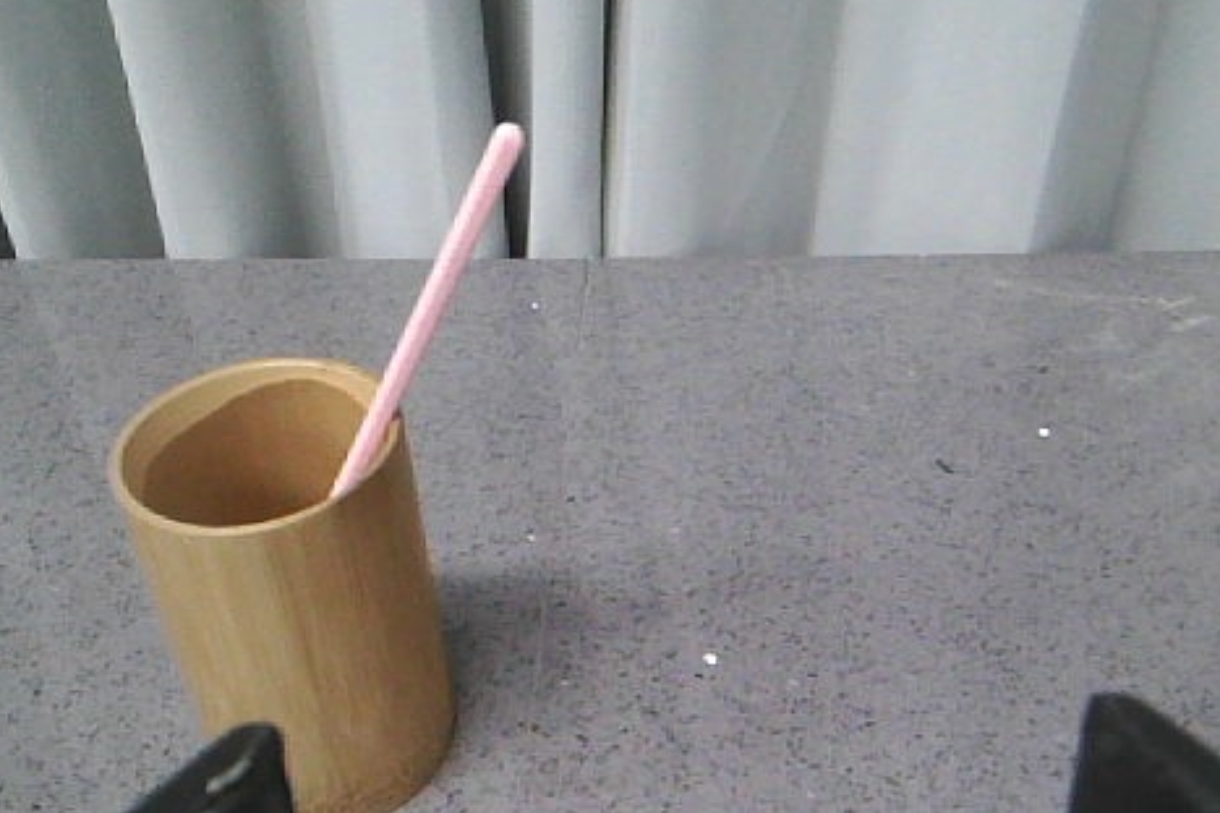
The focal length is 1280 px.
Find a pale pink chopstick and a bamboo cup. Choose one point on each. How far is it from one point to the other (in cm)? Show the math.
Pale pink chopstick: pixel (505, 145), depth ≈ 32.4 cm
Bamboo cup: pixel (296, 599), depth ≈ 34.8 cm
Offset in the image plane ≈ 13.1 cm
Depth offset = 34.8 − 32.4 = 2.4 cm
Total distance = √(offset in the image plane² + depth offset²) = √(13.1² + 2.4²) = 13.3 cm
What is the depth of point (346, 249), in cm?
74.0
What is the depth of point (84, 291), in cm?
68.3
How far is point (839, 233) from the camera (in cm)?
74.5
